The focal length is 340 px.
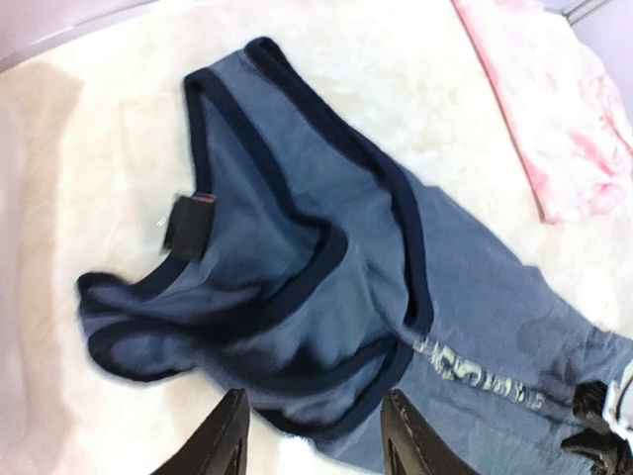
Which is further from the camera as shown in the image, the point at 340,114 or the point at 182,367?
the point at 340,114

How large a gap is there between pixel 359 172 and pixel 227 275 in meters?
0.12

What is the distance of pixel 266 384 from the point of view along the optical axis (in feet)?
0.67

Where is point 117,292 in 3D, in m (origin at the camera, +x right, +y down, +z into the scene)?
(-0.132, 0.040, 0.197)

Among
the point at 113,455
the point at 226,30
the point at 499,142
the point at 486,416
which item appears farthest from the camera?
the point at 499,142

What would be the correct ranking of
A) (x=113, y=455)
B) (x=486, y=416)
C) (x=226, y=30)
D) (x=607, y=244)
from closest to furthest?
1. (x=113, y=455)
2. (x=226, y=30)
3. (x=486, y=416)
4. (x=607, y=244)

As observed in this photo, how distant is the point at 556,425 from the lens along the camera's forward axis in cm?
29.7

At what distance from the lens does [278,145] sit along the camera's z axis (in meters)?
0.24

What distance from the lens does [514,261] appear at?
0.965ft

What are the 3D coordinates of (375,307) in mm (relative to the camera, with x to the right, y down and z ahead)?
(46, 56, 245)

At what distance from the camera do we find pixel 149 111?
0.741ft

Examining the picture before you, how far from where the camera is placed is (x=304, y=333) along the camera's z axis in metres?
0.22

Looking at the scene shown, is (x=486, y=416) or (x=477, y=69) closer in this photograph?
(x=486, y=416)

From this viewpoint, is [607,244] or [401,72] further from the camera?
[607,244]

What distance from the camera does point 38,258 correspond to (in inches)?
7.64

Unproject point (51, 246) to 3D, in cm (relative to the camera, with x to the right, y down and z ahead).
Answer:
(-19.5, 1.1, 19.8)

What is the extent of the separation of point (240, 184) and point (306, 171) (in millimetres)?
49

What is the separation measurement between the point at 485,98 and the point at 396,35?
0.12m

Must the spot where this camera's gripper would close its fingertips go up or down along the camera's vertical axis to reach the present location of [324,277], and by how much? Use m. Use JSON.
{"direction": "up", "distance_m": 0.023}

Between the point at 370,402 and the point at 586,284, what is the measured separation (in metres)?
0.32

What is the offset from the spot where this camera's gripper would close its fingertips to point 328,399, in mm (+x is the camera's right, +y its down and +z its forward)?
(10, 68, 131)

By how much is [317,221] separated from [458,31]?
0.29 m

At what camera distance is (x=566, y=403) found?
0.29m

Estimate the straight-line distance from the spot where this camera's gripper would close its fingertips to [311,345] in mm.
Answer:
135

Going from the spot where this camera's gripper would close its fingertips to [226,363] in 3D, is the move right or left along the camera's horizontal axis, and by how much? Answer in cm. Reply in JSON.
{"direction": "left", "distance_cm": 5.7}

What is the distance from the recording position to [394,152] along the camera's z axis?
0.27 metres

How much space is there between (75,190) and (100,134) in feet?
0.15
